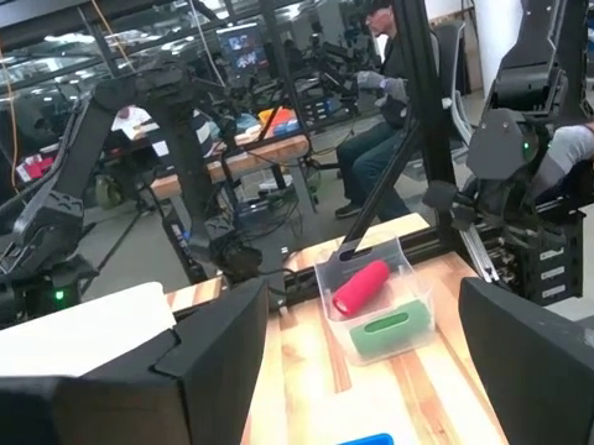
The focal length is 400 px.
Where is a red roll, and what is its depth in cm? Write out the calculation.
Position in the image: (361, 286)
Endpoints: (338, 309), (386, 264)
Apparent size = √((386 - 338)² + (309 - 264)²) = 66 px
Actual size ≈ 10.8 cm
Depth = focal length × actual size / apparent size = 400 × 10.8 / 66 = 65.5 cm
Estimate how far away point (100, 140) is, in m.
0.503
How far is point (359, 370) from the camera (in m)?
0.512
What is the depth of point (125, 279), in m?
2.893
